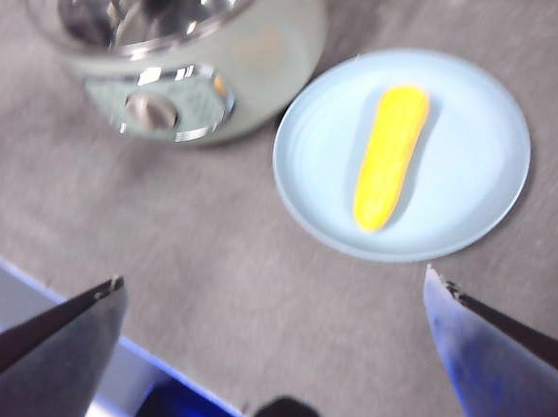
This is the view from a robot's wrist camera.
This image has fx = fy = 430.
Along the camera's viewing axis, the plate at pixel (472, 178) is 35.1 centimetres out.
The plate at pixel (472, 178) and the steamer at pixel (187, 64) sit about 24.2 centimetres from each other.
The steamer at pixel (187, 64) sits 31.6 centimetres from the camera.
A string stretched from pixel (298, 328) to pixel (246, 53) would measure 21.7 centimetres.
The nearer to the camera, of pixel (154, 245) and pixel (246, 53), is pixel (246, 53).
